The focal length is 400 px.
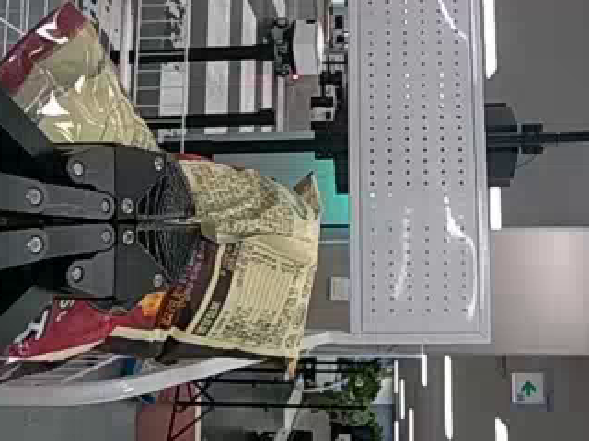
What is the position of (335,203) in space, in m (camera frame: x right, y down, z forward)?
(0.240, -0.099, 2.266)

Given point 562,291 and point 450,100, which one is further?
point 562,291

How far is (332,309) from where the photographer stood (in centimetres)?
218.8

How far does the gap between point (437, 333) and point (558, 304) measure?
1.910 meters

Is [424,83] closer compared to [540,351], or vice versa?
[424,83]

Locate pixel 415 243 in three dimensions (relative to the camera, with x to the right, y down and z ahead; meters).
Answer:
(0.168, 0.032, 0.545)

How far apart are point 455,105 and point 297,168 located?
1766 mm

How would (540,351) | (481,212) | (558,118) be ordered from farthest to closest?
(558,118) → (540,351) → (481,212)

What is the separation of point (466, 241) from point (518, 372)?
290.5 centimetres

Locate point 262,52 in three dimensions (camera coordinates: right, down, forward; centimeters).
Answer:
(-14.0, -74.9, 178.8)

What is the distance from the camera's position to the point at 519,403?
2809 mm

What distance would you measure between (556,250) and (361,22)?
1.986m

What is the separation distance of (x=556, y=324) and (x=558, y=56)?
189.0 cm

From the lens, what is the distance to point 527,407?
113.03 inches

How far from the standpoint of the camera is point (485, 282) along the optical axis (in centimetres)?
52.9

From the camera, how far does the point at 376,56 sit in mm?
576

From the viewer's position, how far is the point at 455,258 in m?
0.536

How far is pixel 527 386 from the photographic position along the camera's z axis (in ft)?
9.180

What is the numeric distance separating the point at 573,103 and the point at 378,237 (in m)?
2.678

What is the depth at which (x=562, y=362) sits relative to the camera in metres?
2.559

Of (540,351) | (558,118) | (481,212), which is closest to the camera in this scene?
(481,212)

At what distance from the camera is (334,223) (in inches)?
88.96

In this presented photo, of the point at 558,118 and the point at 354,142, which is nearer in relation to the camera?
the point at 354,142
